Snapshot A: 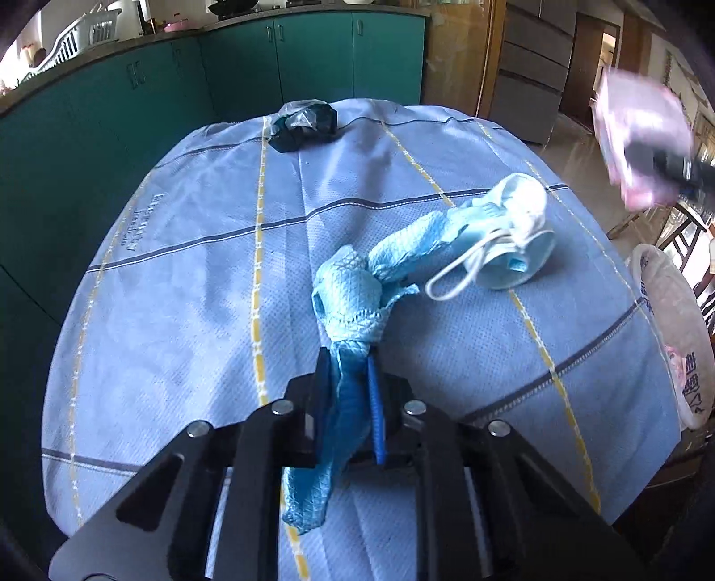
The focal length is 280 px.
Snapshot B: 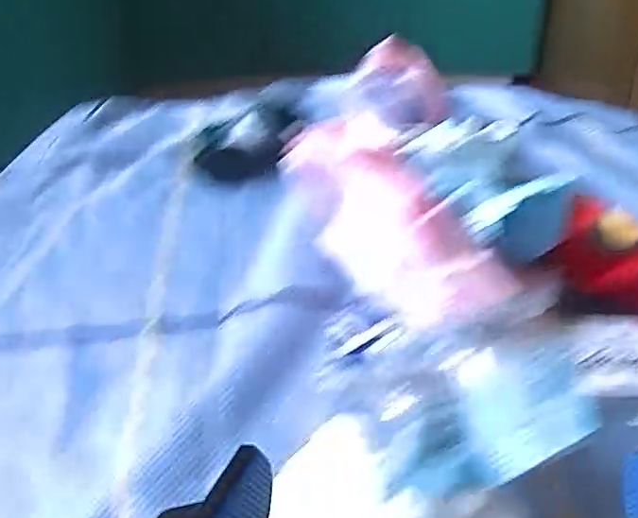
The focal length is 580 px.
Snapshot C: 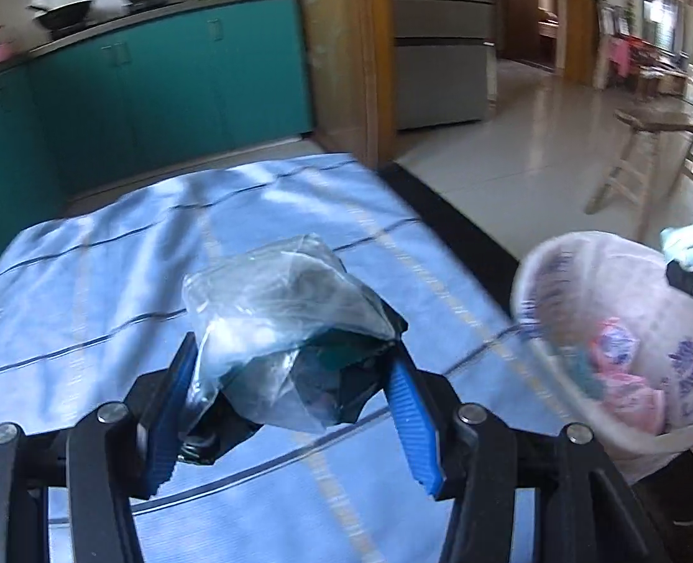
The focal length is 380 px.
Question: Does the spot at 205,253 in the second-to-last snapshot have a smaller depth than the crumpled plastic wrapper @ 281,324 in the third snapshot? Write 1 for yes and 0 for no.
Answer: 0

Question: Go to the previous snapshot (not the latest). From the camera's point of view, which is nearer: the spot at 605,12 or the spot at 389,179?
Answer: spot at 389,179

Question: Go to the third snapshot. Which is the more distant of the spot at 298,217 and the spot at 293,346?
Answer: spot at 298,217

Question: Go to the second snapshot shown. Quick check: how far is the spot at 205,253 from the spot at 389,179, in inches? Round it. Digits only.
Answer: 6

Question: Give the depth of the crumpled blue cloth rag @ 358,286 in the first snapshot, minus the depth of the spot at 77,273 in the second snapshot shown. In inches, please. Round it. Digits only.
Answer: -7

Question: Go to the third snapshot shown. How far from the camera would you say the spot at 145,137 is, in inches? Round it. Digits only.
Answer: 58

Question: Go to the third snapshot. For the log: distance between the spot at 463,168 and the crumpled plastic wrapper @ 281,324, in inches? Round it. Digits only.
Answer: 65

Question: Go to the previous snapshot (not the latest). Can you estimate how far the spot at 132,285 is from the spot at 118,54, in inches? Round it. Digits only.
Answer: 59

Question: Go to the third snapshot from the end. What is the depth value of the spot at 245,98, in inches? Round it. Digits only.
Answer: 49

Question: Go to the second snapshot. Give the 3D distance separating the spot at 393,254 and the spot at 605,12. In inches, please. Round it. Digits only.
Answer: 54

